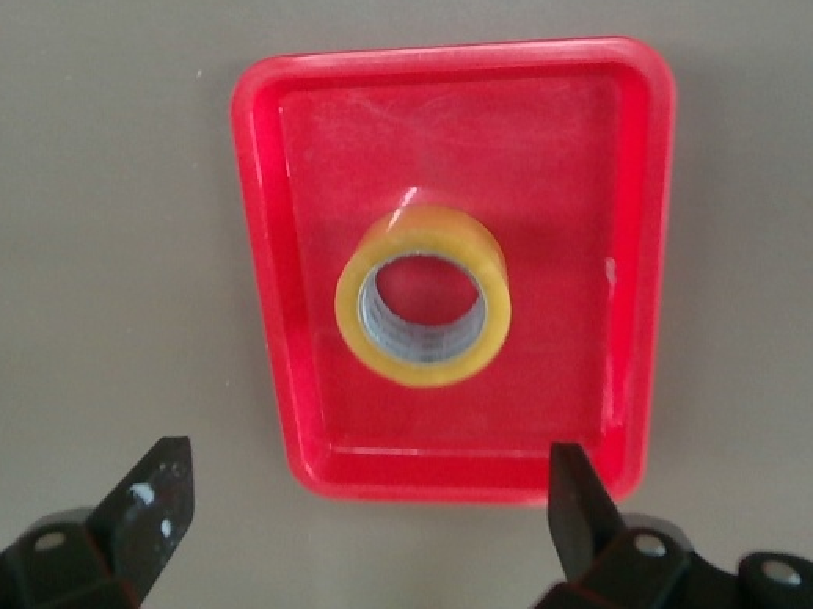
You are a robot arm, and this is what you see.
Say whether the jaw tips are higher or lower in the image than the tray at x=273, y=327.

lower

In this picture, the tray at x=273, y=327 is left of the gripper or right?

left

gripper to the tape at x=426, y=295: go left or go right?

right

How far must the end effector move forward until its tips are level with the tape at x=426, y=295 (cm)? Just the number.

28

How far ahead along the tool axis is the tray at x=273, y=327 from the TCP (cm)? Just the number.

27

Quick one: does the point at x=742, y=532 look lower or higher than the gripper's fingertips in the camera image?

lower

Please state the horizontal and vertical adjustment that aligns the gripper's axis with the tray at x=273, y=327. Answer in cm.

left by 9 and down by 4

